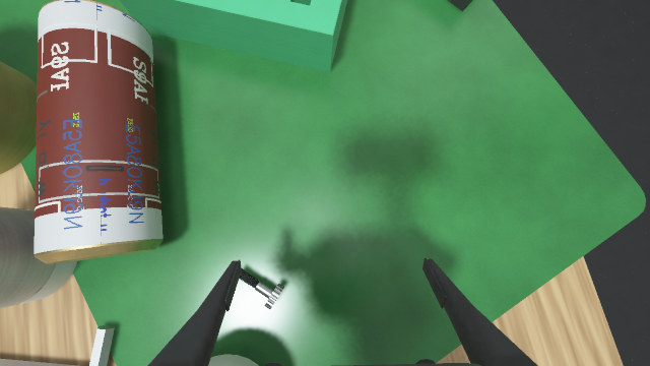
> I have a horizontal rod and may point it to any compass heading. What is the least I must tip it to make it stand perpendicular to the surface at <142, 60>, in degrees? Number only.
9
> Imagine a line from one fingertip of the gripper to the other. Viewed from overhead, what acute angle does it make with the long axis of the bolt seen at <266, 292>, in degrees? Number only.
33
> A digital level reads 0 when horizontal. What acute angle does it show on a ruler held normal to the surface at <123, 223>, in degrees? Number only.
40
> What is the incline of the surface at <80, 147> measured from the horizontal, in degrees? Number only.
16
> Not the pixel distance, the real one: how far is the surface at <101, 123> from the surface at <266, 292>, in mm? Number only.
121
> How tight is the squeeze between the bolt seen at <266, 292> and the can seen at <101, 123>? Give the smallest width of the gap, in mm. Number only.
44
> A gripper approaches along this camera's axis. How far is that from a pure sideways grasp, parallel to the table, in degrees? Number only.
80
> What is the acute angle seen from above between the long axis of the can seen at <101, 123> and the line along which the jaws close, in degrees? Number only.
82
